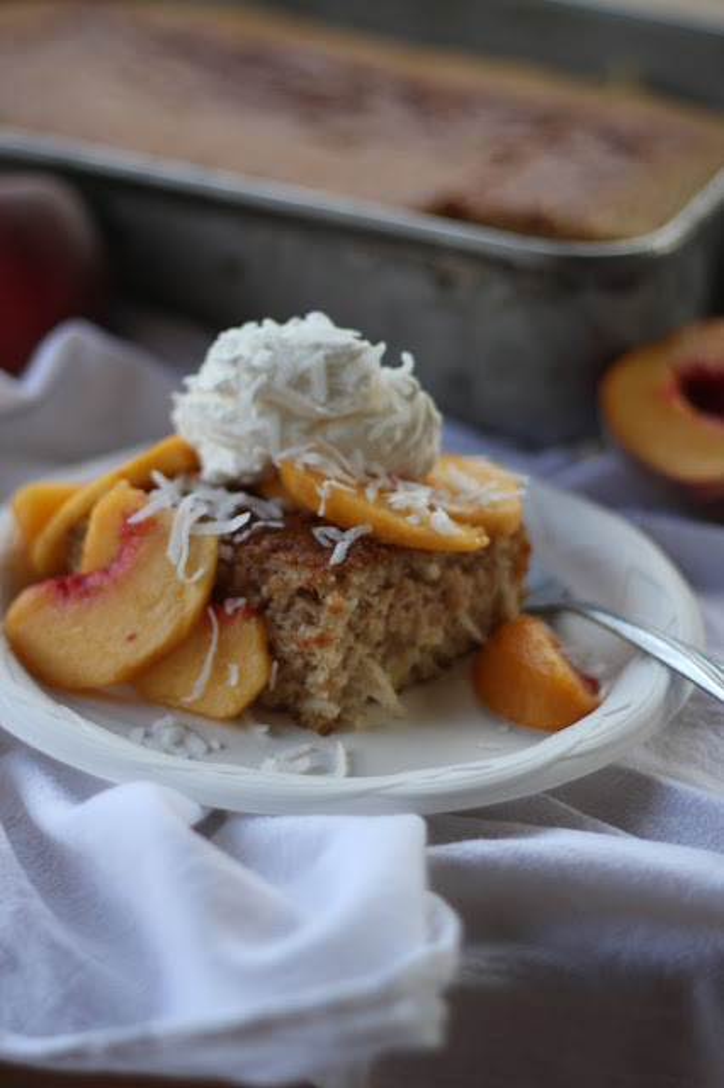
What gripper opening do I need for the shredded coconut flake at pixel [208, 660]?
0.2 cm
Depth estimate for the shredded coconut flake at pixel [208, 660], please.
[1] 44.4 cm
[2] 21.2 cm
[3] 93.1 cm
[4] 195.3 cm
[1]
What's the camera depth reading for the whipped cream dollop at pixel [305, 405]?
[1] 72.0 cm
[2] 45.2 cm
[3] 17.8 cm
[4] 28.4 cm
[2]
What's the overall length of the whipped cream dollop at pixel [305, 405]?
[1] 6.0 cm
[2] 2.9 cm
[1]
